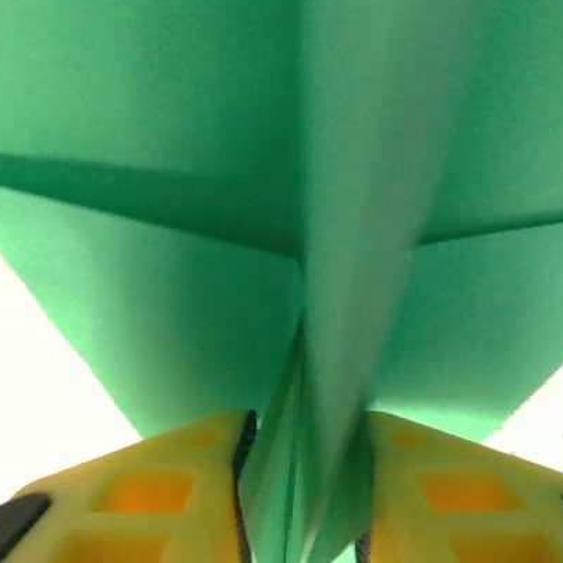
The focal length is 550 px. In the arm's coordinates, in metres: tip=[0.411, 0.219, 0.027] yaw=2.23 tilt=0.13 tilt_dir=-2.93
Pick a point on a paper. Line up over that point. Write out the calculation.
Paper: at (226, 102)
Where the gripper would land: (302, 436)
Gap right in the picture ≈ -0.011 m
Gap up in the picture ≈ 0.055 m
Picture right, in the arm's axes = (cos(yaw), sin(yaw)) = (cos(2.23), sin(2.23)) = (-0.612, 0.790)
Picture up, in the arm's axes = (-sin(yaw), cos(yaw)) = (-0.790, -0.612)
Move = gap right × picture right + gap up × picture up = -0.011 × (-0.612, 0.790) + 0.055 × (-0.790, -0.612) = (-0.037, -0.042) m
New position = tip + move = (0.411, 0.219) + (-0.037, -0.042) = (0.374, 0.177) m
Distance to move = √((-0.037)² + (-0.042)²) = 0.056 m
Lined up already (within 0.02 m)? 0.056 ≥ 0.02, so no
